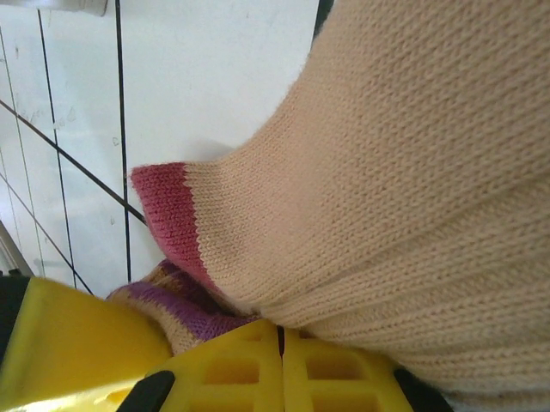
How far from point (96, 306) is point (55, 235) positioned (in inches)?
9.34

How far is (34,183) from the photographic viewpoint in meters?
0.29

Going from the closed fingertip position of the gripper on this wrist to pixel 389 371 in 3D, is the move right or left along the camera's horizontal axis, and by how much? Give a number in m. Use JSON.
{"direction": "right", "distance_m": 0.019}

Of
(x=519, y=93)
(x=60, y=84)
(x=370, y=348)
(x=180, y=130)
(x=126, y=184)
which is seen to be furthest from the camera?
(x=60, y=84)

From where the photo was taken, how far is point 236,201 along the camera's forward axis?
0.09m

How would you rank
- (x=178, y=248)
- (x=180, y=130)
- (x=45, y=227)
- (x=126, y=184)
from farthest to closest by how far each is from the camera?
1. (x=45, y=227)
2. (x=126, y=184)
3. (x=180, y=130)
4. (x=178, y=248)

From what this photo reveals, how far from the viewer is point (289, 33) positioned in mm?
80

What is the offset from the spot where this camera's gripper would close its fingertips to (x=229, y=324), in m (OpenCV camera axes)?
(-0.015, -0.001, 0.005)

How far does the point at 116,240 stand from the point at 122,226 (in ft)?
0.05

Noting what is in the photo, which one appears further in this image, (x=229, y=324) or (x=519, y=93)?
(x=229, y=324)

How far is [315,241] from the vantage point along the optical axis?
0.07 meters

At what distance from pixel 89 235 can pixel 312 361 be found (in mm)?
198

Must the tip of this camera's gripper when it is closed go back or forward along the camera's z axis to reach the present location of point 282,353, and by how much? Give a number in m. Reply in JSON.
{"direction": "back", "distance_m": 0.023}

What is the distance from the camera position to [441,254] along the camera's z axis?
53 millimetres

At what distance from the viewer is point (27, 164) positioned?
0.969 feet

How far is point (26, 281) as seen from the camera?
88 millimetres

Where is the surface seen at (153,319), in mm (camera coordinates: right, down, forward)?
(-37, 34, 104)

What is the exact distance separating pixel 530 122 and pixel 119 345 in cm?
9.9

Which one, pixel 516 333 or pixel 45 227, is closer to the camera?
pixel 516 333

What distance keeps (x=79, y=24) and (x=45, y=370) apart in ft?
0.50

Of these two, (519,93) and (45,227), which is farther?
(45,227)

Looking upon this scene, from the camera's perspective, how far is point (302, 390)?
5.7 cm

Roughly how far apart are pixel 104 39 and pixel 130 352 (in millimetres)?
129

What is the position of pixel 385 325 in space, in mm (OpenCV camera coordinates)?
(20, 21, 61)

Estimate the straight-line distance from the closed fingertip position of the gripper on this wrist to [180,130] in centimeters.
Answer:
7.7

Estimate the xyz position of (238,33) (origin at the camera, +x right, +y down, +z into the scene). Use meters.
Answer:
(-0.010, -0.048, 0.091)

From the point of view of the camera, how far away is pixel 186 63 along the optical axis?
0.358 ft
